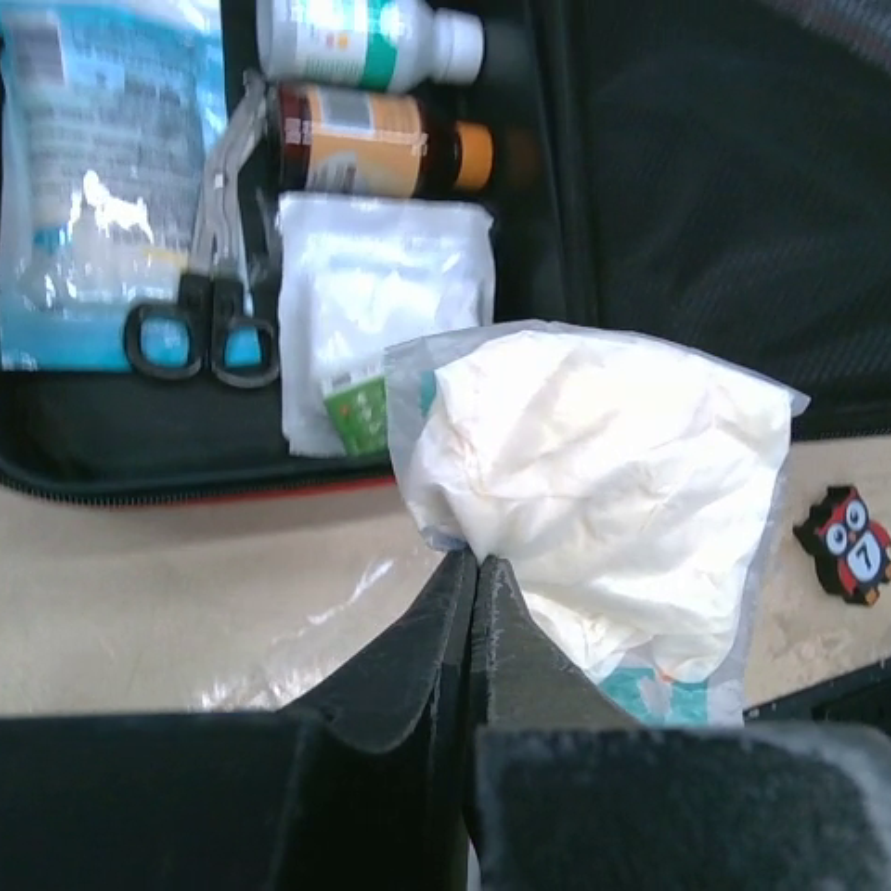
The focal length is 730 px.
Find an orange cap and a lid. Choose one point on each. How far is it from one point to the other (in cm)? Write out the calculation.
Orange cap: pixel (476, 140), depth: about 33.5 cm
Lid: pixel (459, 41), depth: about 33.4 cm
Difference across the image: about 4.6 cm
Depth difference = 33.5 - 33.4 = 0.1 cm
Straight-line distance = sqrt(difference across the image^2 + depth difference^2) = sqrt(4.6^2 + 0.1^2) = 4.6 cm
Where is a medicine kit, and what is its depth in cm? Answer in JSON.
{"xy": [838, 199], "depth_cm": 24.5}
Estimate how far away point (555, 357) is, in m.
0.137
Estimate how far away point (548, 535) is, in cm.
14.4
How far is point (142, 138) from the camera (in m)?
0.286
